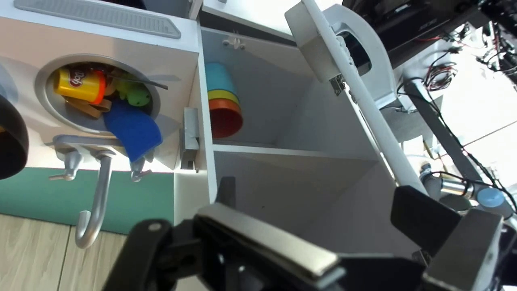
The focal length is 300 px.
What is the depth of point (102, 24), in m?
0.381
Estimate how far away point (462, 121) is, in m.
2.525
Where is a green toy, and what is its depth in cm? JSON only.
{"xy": [133, 91], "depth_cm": 44.5}
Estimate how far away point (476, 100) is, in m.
2.321
